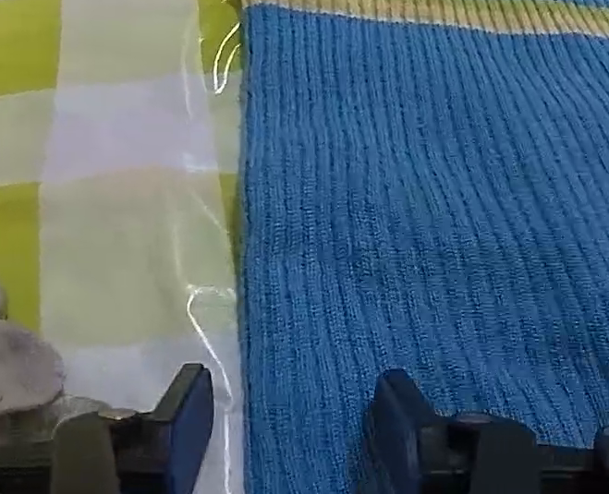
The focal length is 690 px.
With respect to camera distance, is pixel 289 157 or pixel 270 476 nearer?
pixel 270 476

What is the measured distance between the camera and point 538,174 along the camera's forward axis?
211 mm

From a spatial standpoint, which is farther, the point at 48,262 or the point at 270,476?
the point at 48,262

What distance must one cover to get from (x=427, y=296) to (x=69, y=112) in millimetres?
135

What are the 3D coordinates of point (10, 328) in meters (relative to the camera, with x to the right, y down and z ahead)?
(-0.074, 0.021, 0.162)

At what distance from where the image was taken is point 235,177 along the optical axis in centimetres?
21.1

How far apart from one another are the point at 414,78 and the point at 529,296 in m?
0.09

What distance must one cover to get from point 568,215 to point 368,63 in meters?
0.09

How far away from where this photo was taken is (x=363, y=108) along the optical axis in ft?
0.74

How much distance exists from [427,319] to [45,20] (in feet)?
0.62

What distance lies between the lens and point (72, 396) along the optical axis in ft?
0.54

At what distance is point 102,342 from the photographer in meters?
0.17

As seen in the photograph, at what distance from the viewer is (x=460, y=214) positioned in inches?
7.93

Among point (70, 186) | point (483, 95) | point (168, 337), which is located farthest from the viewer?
point (483, 95)

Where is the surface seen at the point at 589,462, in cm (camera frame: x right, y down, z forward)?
(4.3, 3.3, 9.4)

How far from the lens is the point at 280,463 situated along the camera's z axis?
0.16 m

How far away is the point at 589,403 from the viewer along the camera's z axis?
168mm

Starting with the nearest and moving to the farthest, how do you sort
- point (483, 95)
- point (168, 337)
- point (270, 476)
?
point (270, 476) → point (168, 337) → point (483, 95)

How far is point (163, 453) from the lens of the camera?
0.319 feet

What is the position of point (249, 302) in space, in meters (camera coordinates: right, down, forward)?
(-0.015, 0.015, 0.181)

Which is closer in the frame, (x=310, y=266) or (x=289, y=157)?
(x=310, y=266)

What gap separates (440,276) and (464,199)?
0.03 metres
